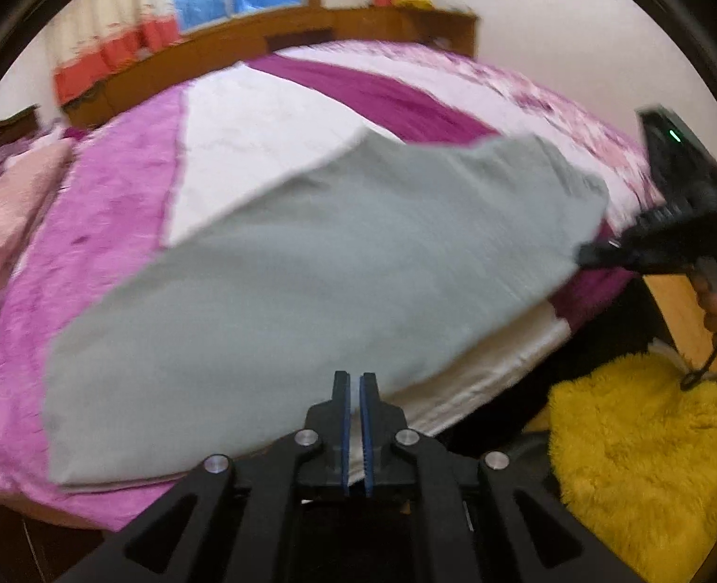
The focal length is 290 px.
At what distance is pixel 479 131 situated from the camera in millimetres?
336

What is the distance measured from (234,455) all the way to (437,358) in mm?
128

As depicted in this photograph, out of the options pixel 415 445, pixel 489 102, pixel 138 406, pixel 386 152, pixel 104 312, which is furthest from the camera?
pixel 489 102

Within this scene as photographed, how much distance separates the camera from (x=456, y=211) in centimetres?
23.0

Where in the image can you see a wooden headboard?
[315,32]

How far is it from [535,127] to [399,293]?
0.45 metres

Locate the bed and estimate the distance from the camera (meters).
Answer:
[118, 211], 0.292 meters

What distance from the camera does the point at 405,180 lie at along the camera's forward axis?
0.820ft

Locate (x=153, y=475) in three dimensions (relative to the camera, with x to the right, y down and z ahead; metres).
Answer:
(-0.121, 0.108, 0.111)

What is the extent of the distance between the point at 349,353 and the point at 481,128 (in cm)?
38.2

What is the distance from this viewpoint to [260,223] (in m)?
0.22

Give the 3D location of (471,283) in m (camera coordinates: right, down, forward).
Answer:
(0.078, -0.006, 0.188)

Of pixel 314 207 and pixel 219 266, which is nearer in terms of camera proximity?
pixel 219 266

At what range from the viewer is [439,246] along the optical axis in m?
0.21

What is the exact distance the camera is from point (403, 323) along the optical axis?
169mm

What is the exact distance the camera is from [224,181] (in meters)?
0.28

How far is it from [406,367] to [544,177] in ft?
0.91

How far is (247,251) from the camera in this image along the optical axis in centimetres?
20.7

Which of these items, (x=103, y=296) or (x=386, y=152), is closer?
(x=103, y=296)

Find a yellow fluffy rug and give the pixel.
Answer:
(645,465)
